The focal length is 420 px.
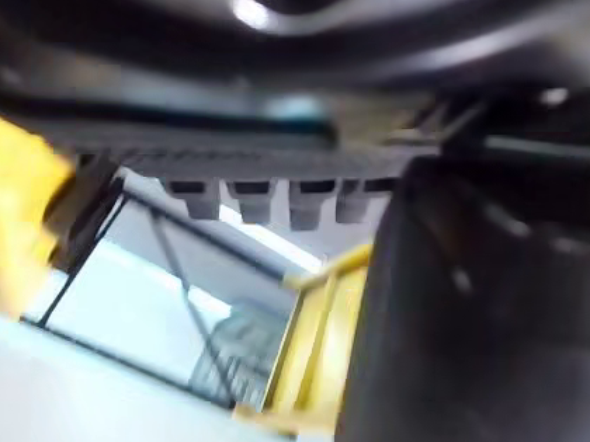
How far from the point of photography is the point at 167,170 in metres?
0.08

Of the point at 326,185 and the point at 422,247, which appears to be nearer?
the point at 422,247

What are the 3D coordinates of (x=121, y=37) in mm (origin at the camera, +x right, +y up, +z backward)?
(-20, 21, -49)

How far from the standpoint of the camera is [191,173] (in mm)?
80

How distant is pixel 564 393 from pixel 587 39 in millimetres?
38

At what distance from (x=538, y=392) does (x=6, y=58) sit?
7.1 centimetres

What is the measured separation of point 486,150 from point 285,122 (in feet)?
0.08

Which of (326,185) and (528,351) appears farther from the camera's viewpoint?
(326,185)

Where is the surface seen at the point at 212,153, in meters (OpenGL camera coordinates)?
(-0.013, 0.010, -0.067)

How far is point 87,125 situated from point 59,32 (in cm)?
1.1

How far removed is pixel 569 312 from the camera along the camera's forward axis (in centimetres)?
4.4

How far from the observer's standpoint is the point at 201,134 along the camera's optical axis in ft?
0.19

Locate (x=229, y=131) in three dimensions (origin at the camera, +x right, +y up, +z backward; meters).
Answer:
(-0.009, 0.012, -0.057)

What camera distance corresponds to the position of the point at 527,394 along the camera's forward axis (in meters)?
0.05

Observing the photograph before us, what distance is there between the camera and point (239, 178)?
84 millimetres

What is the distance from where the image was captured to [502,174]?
0.171 feet

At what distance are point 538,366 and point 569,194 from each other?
2.0cm

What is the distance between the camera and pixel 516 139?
53mm

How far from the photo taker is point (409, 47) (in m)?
0.05

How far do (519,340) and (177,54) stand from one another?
1.97 inches
